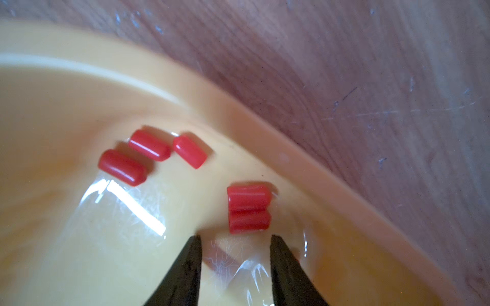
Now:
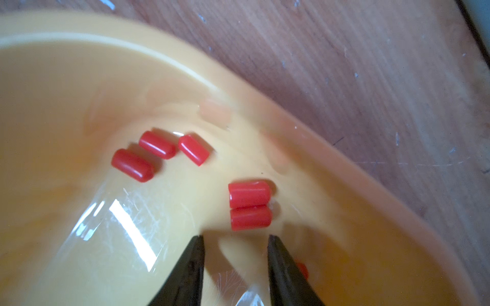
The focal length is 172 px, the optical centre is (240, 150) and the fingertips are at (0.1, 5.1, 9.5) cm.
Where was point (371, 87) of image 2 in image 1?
[387, 26]
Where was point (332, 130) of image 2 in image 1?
[344, 80]
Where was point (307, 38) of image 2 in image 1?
out of view
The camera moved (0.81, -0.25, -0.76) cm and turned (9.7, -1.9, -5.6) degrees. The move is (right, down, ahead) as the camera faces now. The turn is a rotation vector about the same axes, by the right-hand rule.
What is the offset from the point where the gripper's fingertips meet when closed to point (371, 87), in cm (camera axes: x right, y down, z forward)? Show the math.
Match in image 1: (387, 26)
Lens distortion: small
Corrected for the turn = (387, 26) rotated by (-9.7, 1.9, 5.6) degrees = (392, 77)
Disparity in x = 392 - 371 = 21 px
Pixels from centre = 392 - 240 = 152 px
Depth = (focal length * move right - pixels from centre * move ahead) / disparity = (172 * 0.81 - 152 * (-0.76)) / 21 = (139.32 - (-115.52)) / 21 = 254.84 / 21 = 12.1 cm
Right of the camera: about 9.2 cm
Down from the camera: about -4.1 cm
Offset = (right, down, depth) - fingertips = (9.2, -4.1, 12.1) - (0.1, 5.1, 9.5) = (9.1, -9.2, 2.6) cm
If I closed now, would that point be between the fingertips? no
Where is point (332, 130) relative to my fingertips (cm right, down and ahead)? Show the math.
Match in image 1: (344, 80)
Lens distortion: small
Corrected for the turn = (344, 80) rotated by (-9.7, 1.9, 5.6) degrees = (352, 121)
Disparity in x = 352 - 332 = 20 px
Pixels from centre = 352 - 240 = 112 px
Depth = (focal length * move right - pixels from centre * move ahead) / disparity = (172 * 0.81 - 112 * (-0.76)) / 20 = (139.32 - (-85.12)) / 20 = 224.44 / 20 = 11.2 cm
Right of the camera = (x - centre x) * depth / focal length = (332 - 240) * 11.2 / 172 = 6.0 cm
Down from the camera = (y - centre y) * depth / focal length = (130 - 150) * 11.2 / 172 = -1.3 cm
Offset = (right, down, depth) - fingertips = (6.0, -1.3, 11.2) - (0.1, 5.1, 9.5) = (5.9, -6.4, 1.7) cm
If I closed now, would that point be between the fingertips? no
